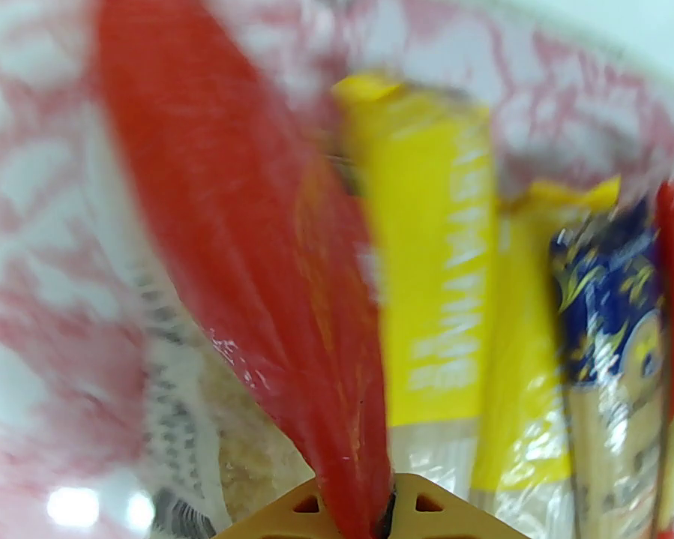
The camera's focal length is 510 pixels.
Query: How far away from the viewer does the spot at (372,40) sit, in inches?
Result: approximately 9.6 inches
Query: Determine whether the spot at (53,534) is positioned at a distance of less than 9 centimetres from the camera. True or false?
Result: false
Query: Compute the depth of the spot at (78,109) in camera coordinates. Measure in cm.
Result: approximately 19.3 centimetres
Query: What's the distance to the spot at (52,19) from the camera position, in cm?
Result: approximately 18.6 centimetres
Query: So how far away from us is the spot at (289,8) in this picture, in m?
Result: approximately 0.227 metres
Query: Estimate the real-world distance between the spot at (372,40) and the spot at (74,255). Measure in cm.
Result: approximately 17.9 centimetres
